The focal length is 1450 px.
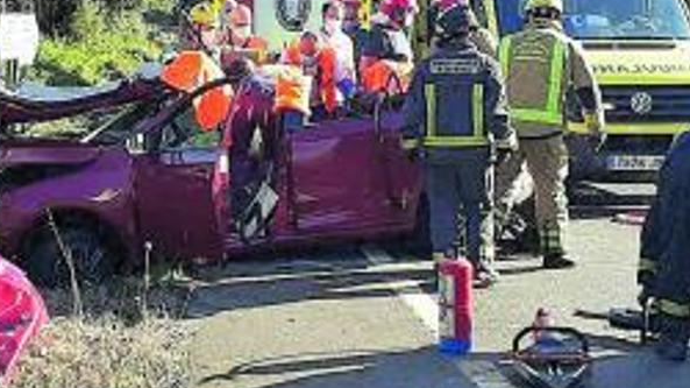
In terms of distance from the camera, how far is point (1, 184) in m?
9.96

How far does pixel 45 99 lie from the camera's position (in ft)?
35.5

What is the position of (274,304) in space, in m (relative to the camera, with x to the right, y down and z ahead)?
(-0.47, 0.73, 9.57)

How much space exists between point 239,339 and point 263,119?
7.41 feet

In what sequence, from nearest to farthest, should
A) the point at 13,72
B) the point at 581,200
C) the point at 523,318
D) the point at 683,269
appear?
the point at 683,269 < the point at 523,318 < the point at 581,200 < the point at 13,72

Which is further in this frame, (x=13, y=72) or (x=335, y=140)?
(x=13, y=72)

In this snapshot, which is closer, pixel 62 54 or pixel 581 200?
pixel 581 200

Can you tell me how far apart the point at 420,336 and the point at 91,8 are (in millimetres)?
46090

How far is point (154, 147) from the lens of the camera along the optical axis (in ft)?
32.9

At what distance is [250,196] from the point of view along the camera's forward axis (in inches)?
406

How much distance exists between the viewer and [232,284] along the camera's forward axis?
10.3 m

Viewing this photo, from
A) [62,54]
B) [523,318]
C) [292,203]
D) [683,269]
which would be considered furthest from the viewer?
[62,54]

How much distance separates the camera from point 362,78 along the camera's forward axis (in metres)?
12.2

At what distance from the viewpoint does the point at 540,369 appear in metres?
7.27

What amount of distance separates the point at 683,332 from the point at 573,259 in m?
3.39

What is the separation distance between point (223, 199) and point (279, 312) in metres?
1.11

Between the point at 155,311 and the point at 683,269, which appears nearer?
the point at 683,269

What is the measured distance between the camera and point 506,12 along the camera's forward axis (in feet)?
45.4

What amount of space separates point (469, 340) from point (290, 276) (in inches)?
109

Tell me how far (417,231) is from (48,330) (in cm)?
404

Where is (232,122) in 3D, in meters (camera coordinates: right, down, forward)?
(-0.79, -0.50, 10.13)

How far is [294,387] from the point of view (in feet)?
24.5

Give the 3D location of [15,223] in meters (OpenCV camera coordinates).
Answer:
(-2.20, 0.19, 9.70)
